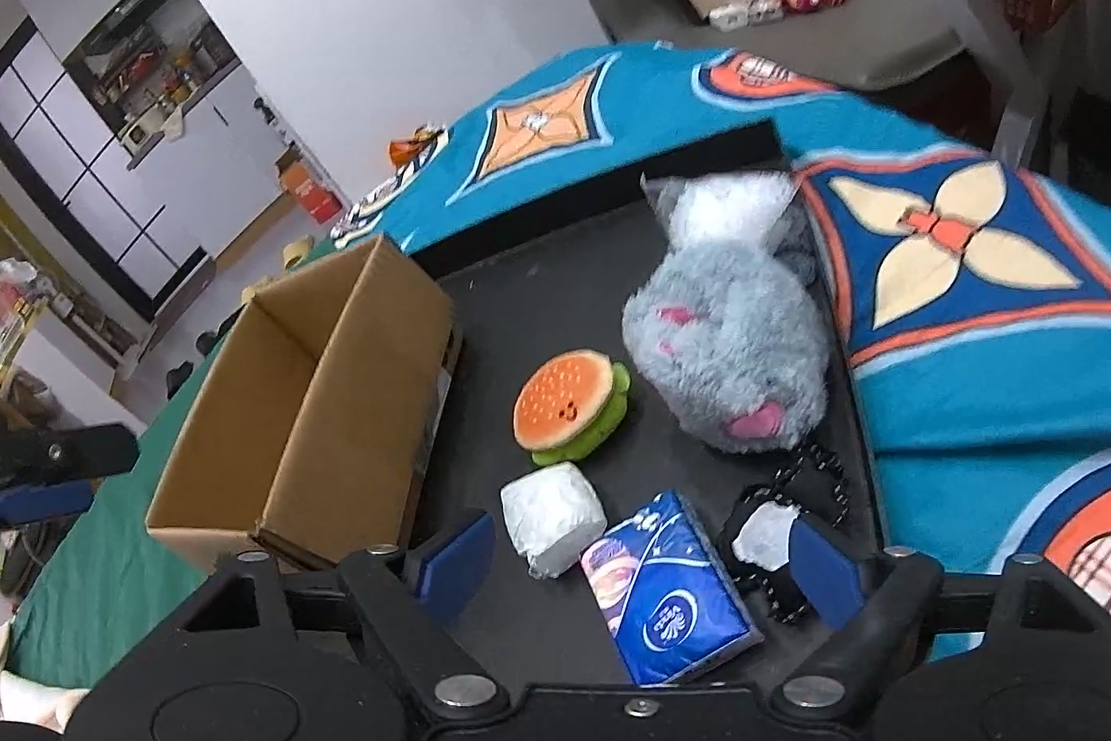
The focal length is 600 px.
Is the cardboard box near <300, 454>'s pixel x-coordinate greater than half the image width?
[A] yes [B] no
[B] no
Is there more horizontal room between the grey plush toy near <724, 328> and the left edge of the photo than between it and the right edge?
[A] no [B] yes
[B] yes
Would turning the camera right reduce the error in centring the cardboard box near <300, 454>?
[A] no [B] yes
[A] no
